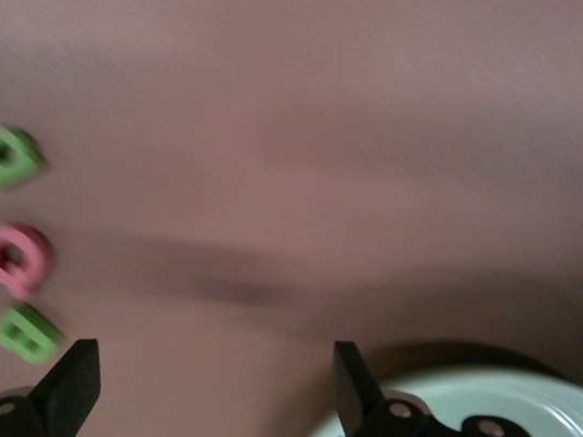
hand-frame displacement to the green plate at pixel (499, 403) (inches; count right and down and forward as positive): (6, 2, 2)
